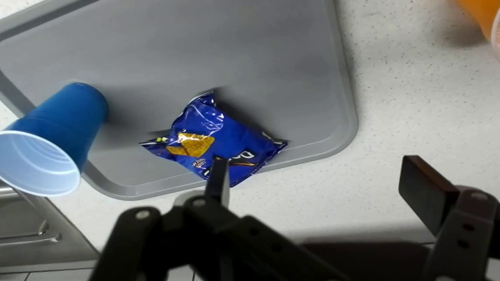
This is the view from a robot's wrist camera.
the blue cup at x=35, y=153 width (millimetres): 85
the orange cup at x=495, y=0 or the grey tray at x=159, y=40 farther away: grey tray
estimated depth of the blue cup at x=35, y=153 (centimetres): 34
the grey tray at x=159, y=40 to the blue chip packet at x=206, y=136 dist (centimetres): 12
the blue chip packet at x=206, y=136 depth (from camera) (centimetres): 38
